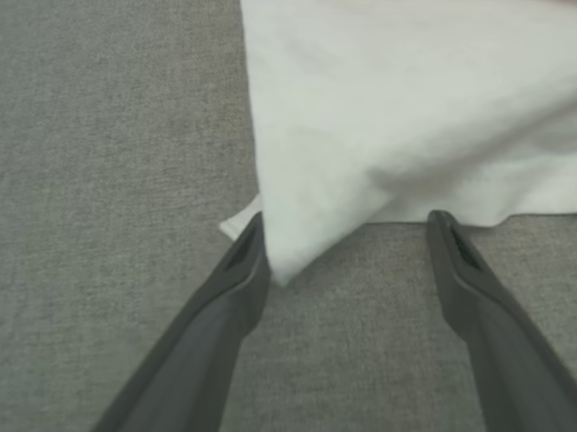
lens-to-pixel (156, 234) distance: 5 inches
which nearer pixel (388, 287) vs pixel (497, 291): Pixel (497, 291)
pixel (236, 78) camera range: 5 inches
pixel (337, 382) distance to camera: 4 inches
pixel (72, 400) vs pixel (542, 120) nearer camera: Pixel (542, 120)
